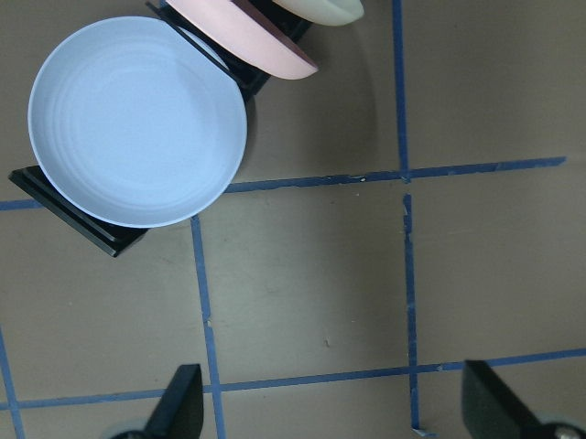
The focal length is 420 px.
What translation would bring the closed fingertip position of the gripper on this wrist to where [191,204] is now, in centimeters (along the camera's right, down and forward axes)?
(-11.7, -7.4, 26.7)

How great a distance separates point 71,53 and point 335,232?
322 mm

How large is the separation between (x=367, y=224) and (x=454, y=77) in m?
0.186

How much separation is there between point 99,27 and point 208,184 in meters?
0.177

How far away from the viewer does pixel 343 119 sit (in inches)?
18.31

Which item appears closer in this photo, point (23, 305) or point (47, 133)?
point (47, 133)

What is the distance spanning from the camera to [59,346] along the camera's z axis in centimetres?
49.4

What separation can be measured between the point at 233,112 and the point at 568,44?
0.372m

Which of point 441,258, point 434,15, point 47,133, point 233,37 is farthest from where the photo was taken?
point 441,258

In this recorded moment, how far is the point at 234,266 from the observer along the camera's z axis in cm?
48.8

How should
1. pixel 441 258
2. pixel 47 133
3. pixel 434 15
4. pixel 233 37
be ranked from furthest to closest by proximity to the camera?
pixel 441 258
pixel 434 15
pixel 47 133
pixel 233 37

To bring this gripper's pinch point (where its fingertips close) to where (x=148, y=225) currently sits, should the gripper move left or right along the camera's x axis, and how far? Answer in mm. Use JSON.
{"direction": "left", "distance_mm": 154}

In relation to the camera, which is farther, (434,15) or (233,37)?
(434,15)

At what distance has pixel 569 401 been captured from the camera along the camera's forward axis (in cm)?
54.1

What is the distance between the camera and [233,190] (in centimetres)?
47.4

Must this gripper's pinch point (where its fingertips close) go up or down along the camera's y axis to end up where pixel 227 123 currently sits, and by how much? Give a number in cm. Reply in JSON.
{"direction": "up", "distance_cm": 15.6}

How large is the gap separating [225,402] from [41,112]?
0.379 metres

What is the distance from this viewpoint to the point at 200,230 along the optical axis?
18.89 inches

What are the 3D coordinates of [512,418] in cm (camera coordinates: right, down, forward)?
(5.7, 5.2, 11.2)

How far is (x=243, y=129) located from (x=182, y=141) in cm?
6.9

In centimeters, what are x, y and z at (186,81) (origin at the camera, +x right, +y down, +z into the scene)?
(-11.0, -14.1, 43.0)

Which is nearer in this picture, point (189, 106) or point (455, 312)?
point (189, 106)

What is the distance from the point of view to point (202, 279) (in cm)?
48.9

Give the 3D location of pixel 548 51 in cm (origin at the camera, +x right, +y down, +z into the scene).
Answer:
(27.6, -18.5, 46.2)

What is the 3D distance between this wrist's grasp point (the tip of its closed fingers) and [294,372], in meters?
0.376

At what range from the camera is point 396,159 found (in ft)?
1.560

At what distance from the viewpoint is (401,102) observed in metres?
0.465
